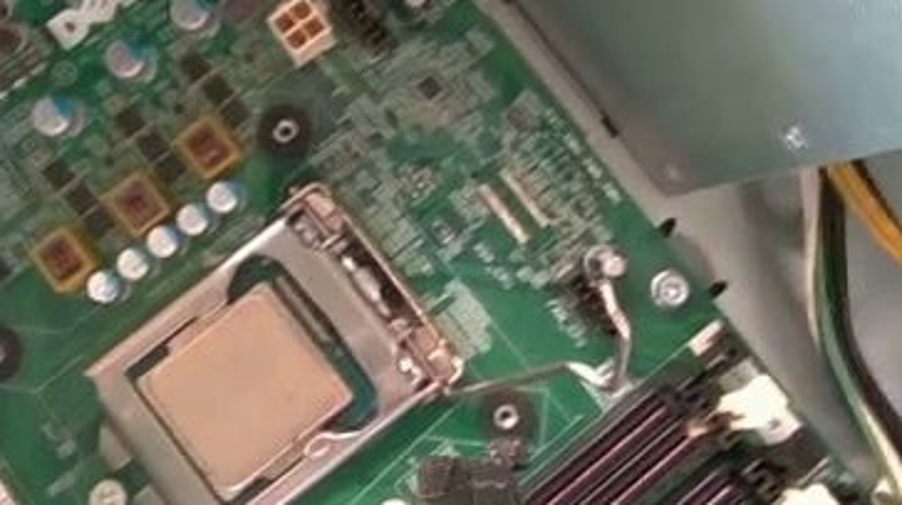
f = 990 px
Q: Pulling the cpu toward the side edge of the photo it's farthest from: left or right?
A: right
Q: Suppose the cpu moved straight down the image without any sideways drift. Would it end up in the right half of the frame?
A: no
